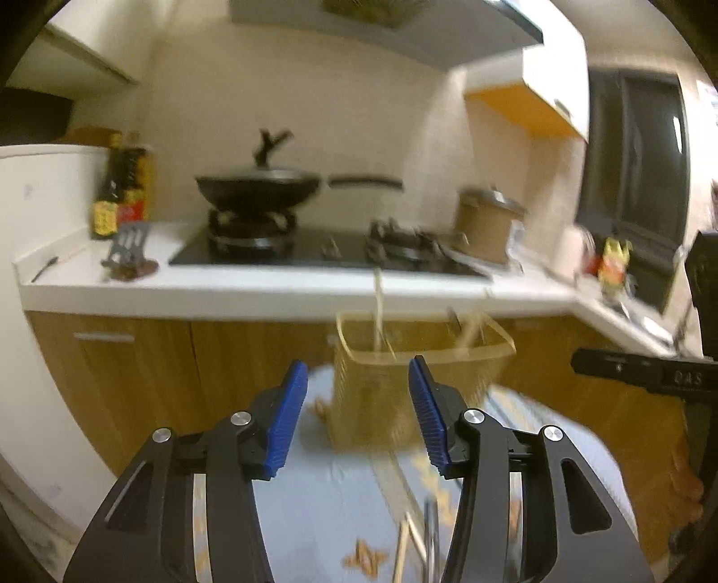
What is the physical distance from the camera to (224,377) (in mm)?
430

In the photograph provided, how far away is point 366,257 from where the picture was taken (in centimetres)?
60.2

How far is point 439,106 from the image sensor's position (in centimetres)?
89.0

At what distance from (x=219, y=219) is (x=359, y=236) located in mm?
414

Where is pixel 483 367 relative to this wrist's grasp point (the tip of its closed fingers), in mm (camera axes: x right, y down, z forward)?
(128, 37, 127)

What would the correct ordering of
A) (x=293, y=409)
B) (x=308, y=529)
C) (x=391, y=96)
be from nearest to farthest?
(x=293, y=409) < (x=308, y=529) < (x=391, y=96)

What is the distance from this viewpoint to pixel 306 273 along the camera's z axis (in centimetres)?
45.8

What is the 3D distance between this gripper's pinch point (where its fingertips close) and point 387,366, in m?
0.101

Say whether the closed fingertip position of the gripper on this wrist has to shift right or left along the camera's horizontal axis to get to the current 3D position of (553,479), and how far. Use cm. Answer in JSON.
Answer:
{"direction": "right", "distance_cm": 4.9}

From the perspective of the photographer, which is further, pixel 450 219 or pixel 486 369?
pixel 450 219

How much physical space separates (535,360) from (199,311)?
0.979m

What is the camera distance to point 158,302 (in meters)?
0.325

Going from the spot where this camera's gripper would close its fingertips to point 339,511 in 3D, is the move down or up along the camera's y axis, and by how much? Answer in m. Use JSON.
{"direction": "down", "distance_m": 0.173}

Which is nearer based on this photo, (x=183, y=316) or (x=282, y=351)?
(x=183, y=316)

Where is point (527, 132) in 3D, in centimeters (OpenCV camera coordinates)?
(89.2, -87.1, 106.1)

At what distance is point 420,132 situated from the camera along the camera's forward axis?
92.0 centimetres

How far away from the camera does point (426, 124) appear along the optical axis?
0.912m

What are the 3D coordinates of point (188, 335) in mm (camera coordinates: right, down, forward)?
(-269, 60, 374)

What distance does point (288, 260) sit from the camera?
0.500 metres

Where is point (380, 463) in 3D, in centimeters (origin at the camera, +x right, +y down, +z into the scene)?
(2.4, 18.6, 26.9)

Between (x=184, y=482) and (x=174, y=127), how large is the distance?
100.7 centimetres

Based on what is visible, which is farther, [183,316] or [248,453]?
[183,316]

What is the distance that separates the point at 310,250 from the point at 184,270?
276 millimetres

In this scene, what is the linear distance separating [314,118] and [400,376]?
35.13 inches

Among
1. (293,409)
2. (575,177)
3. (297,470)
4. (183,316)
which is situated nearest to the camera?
(293,409)

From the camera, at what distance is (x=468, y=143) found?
99.9cm

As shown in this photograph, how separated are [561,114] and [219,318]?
131.9 cm
